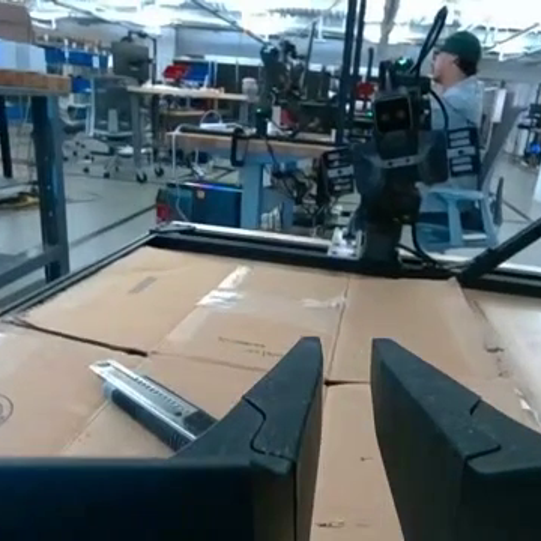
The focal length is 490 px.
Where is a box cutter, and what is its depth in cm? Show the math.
Location: (160, 411)
Endpoints: (136, 419), (160, 383)
Apparent size = √((160 - 136)² + (419 - 383)²) = 43 px
Physical size ≈ 3.4 cm
Distance from the camera = focal length · physical size / apparent size = 490 · 3.4 / 43 = 38.7 cm
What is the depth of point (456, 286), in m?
0.75
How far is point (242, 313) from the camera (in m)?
0.58
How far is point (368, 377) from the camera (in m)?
0.47
